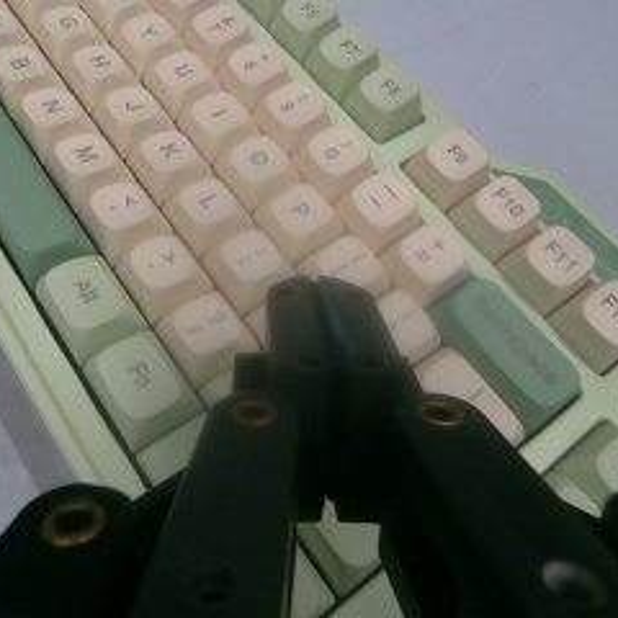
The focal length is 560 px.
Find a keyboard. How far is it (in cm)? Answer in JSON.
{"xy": [166, 153], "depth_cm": 14.6}
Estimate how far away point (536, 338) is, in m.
0.13
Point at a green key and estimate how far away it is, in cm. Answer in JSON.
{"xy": [485, 328], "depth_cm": 13.1}
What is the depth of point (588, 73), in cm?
24.7
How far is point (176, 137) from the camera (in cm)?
15.0
